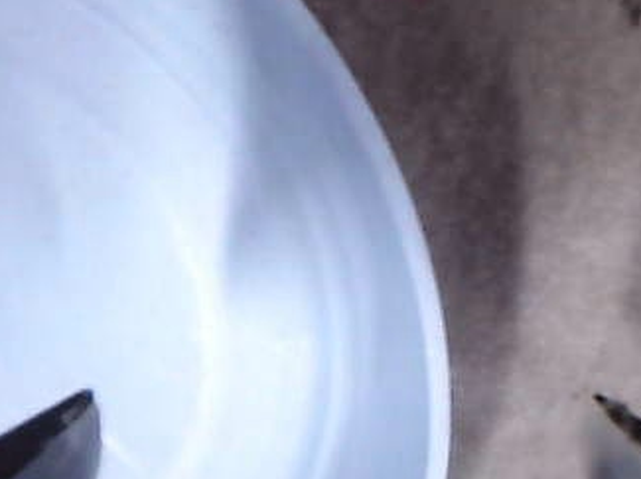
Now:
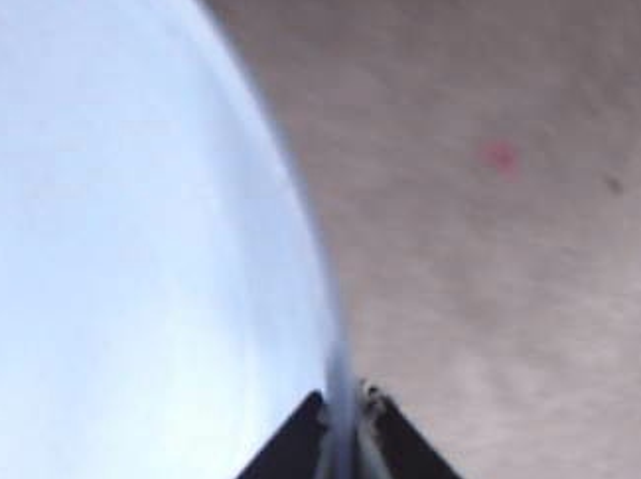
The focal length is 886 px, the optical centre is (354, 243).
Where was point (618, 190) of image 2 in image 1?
[637, 38]
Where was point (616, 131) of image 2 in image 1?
out of view
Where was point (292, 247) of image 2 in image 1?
moved
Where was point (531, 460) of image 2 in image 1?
out of view
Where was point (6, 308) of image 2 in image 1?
out of view
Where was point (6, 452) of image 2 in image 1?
out of view
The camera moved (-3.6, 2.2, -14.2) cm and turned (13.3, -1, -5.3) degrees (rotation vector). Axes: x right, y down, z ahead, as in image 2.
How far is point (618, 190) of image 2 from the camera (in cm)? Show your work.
Match in image 1: (637, 38)
Lens distortion: small
With the camera's turn undone = (637, 38) rotated by (-13.3, 1, 5.3) degrees = (656, 273)
Disparity in y = 273 - 190 = 83 px
Pixels from centre = 273 - 243 = 30 px
Depth = (focal length * move down - pixels from centre * move ahead) / disparity = (886 * 2.2 - 30 * (-14.2)) / 83 = (1949.2 - (-426)) / 83 = 2375.2 / 83 = 28.6 cm
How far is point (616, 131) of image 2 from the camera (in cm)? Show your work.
Match in image 1: out of view, so can't triangulate
Estimated depth: about 28.5 cm
